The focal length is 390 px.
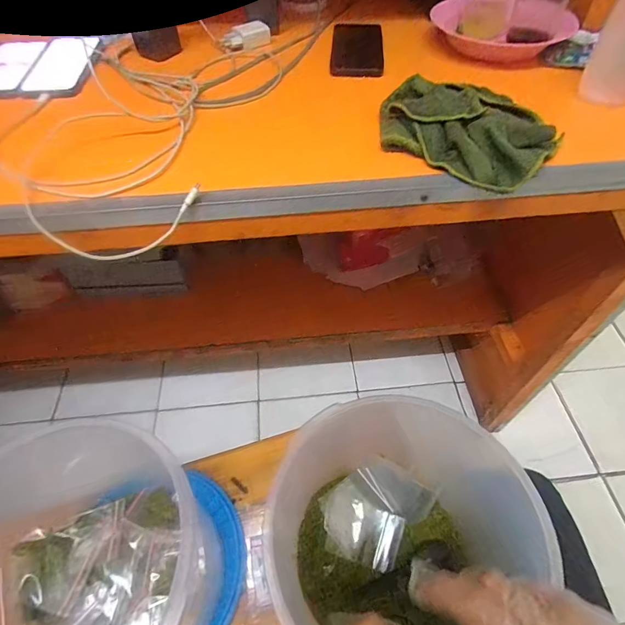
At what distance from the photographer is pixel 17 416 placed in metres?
1.140

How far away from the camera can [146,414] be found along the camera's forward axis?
3.950 feet

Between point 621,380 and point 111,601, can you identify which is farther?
point 621,380

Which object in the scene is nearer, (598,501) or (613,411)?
(598,501)

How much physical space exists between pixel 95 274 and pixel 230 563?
78.7 cm

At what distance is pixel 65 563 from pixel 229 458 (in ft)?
0.769

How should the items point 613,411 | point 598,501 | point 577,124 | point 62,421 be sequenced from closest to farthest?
point 577,124 → point 598,501 → point 62,421 → point 613,411

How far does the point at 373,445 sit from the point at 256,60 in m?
0.630

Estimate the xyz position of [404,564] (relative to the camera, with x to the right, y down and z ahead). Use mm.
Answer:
(124, 341, 528)

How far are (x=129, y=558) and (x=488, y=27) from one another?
929 mm

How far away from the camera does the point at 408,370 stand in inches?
48.46

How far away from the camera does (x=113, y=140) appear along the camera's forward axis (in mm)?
460

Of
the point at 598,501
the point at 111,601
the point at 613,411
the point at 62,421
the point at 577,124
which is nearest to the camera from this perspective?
the point at 111,601

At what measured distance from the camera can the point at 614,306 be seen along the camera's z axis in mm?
622

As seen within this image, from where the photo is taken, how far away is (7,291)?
94.2cm

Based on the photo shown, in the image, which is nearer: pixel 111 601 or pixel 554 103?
pixel 111 601

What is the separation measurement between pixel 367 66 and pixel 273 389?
87.0 centimetres

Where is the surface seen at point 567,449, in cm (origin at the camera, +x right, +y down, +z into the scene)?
(72.2, 38.9, 110.3)

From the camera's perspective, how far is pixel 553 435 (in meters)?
1.127

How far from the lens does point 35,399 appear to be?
1176 millimetres

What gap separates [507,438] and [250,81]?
1.195 meters

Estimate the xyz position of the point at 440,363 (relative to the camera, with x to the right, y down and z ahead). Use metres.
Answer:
(0.409, 0.162, 1.244)

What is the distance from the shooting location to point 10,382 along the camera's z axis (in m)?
1.137
